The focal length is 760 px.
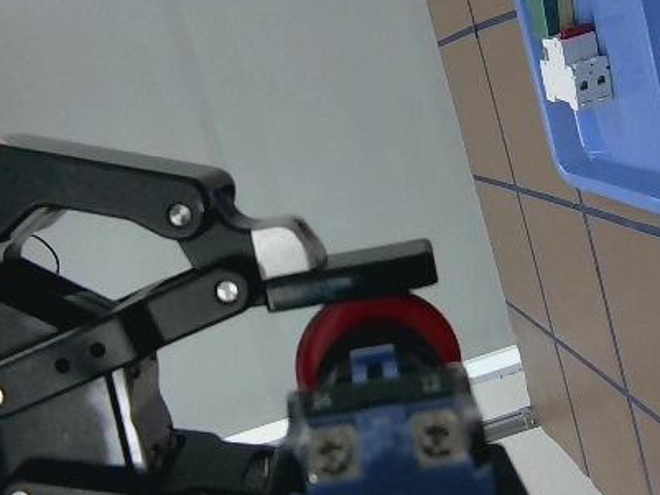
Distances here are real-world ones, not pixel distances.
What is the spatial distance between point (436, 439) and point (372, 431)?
1.0cm

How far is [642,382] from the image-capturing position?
883 mm

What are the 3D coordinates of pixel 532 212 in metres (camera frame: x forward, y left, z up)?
(1.093, -0.292, 0.050)

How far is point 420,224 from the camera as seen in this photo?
242.7 cm

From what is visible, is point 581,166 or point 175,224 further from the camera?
point 581,166

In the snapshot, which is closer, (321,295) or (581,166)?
(321,295)

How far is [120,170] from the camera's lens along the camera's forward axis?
0.539 ft

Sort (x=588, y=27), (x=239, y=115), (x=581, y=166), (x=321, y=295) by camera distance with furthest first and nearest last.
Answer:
(x=239, y=115), (x=581, y=166), (x=588, y=27), (x=321, y=295)

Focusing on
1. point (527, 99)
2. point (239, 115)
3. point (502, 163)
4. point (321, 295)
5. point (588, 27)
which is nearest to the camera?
point (321, 295)

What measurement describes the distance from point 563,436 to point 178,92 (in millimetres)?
1534

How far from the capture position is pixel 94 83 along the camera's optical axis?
228.9 centimetres

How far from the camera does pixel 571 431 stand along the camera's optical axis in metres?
1.263

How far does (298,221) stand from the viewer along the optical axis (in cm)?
17.6

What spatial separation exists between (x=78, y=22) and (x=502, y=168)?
1.590m

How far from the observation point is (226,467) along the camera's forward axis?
0.619 feet

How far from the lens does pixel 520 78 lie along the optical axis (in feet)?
3.114

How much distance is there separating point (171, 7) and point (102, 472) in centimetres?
226.0

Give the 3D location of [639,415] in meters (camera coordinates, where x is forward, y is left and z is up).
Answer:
(0.930, -0.376, -0.204)

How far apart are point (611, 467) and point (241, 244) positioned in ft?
3.543

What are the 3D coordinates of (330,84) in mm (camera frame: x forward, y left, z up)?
(2328, 0, 503)

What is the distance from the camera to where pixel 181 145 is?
2.339 meters

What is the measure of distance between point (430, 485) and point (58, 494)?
3.74 inches

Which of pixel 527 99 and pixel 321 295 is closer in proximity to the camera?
pixel 321 295
